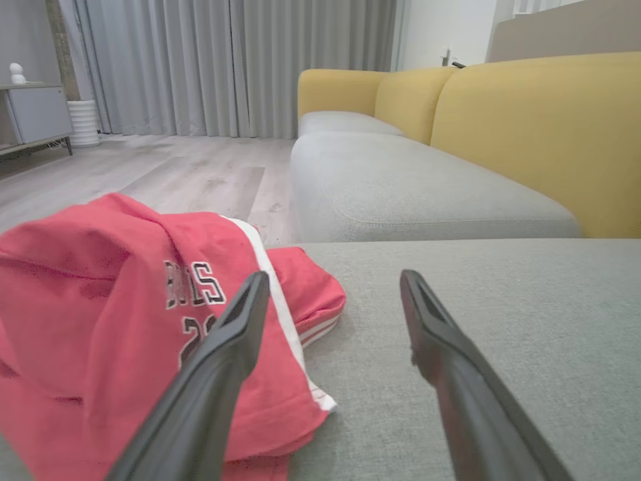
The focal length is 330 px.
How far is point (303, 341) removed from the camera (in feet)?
0.756

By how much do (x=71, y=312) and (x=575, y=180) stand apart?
0.947 meters

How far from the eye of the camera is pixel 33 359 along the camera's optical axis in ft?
0.464

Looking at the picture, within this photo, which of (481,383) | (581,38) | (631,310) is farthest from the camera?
(581,38)

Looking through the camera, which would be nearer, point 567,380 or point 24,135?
point 567,380

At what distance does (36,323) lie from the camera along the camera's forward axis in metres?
0.139

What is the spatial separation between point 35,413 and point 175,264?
9.1 cm

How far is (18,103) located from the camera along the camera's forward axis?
1944 mm

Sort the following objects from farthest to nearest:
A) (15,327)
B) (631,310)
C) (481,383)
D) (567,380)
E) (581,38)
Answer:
(581,38) → (631,310) → (567,380) → (15,327) → (481,383)

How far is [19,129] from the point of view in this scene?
196.0cm

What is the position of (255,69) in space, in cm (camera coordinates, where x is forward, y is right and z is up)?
(326.5, -63.1, 166.7)

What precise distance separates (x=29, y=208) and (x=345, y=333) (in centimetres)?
183.9

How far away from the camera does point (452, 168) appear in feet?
2.848

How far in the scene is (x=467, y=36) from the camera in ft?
6.004

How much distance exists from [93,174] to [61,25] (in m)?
1.444

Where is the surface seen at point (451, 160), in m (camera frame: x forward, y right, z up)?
(0.998, 0.405, 0.246)

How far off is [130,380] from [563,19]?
166.5 centimetres

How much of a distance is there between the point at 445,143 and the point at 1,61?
9.646 feet

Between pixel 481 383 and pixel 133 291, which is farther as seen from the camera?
pixel 133 291

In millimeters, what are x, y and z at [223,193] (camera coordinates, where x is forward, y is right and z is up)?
(1764, -512, 248)

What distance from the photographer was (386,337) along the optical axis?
244mm

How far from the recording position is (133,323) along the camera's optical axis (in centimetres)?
14.3

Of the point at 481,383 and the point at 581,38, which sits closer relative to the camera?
the point at 481,383
